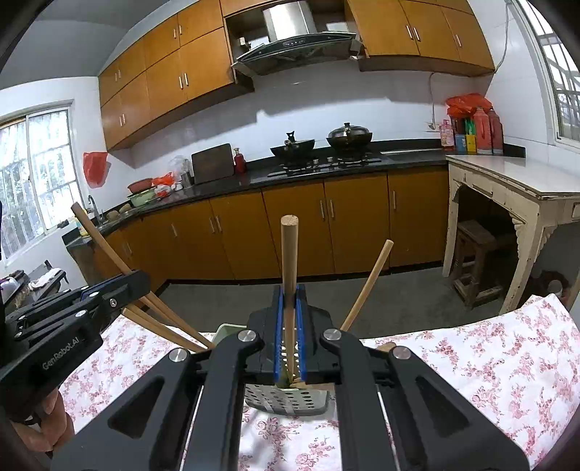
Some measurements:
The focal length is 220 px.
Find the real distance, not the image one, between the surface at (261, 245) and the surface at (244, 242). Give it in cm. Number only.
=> 12.4
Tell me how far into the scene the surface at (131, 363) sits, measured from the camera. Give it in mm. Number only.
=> 354
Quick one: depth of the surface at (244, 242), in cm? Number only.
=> 153.3
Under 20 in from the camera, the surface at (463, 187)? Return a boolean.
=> false
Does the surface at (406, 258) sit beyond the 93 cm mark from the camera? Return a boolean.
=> true
